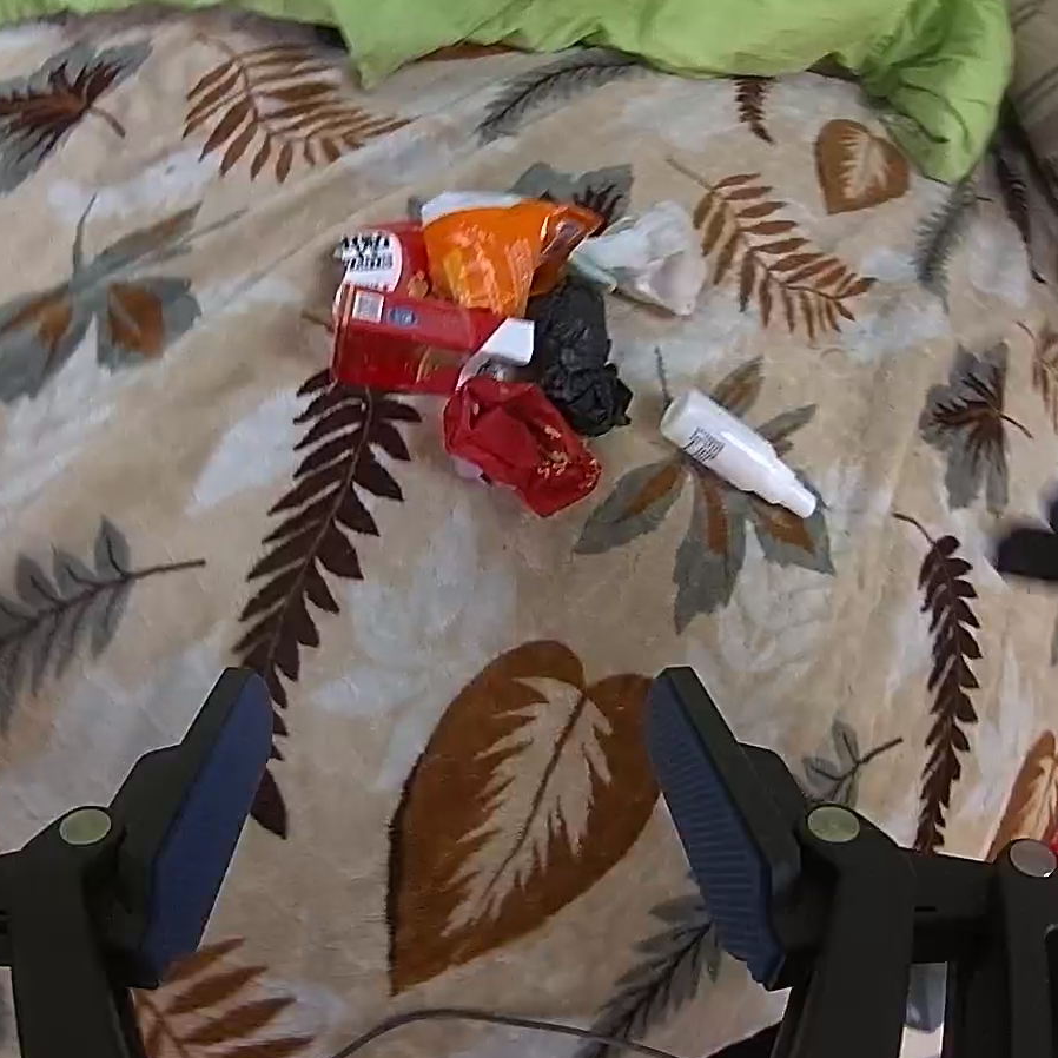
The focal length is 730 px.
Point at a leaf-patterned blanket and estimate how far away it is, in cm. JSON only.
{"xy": [28, 455], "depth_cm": 30.4}
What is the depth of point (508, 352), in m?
0.316
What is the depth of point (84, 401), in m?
0.319
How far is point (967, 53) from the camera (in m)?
0.474
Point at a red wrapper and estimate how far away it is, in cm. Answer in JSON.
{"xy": [500, 428], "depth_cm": 32.6}
